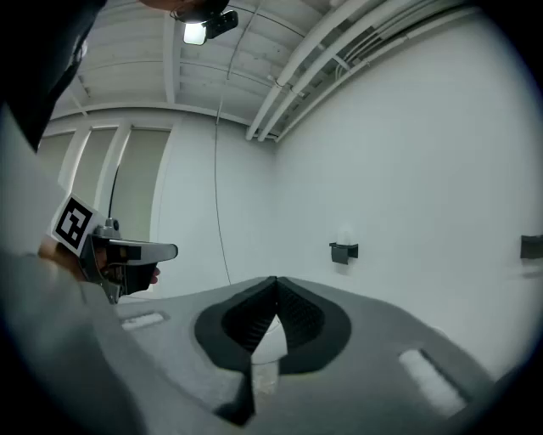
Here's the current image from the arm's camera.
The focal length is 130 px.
Please estimate how far point (249, 220) lies from point (308, 99).
1. 1.76 m
2. 2.61 m
1
Tell me if point (249, 220) is beyond 0.79 m from the camera.
1. No
2. Yes
2
Depth of point (308, 99) from the viewer?
1. 1.28 m
2. 0.58 m
3. 0.27 m
4. 2.82 m
1
From this vantage point, how far off is point (209, 242)?
1. 1.40 m
2. 2.32 m
3. 0.84 m
4. 0.51 m
1
How far would I have to move to get from point (188, 127) to point (263, 226) in a straight line?
1. 1.76 m
2. 3.32 m
3. 6.25 m
1
How far away from the viewer does point (266, 232) sit?
1. 1.73 m
2. 1.02 m
3. 2.92 m
1
What's the distance to point (284, 164) from the camera position?
1. 3.51 m
2. 1.67 m
2
Report the depth value at point (188, 127).
1. 1.41 m
2. 2.42 m
3. 7.07 m
4. 4.13 m
1
